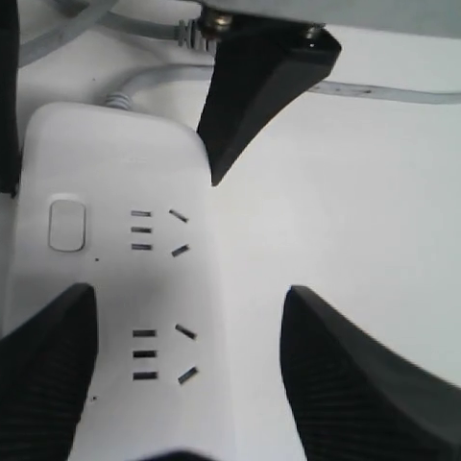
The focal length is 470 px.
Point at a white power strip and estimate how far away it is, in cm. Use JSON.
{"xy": [115, 181], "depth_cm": 16.1}
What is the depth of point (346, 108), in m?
0.26
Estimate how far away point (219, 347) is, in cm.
15.2
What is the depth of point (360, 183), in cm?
24.5
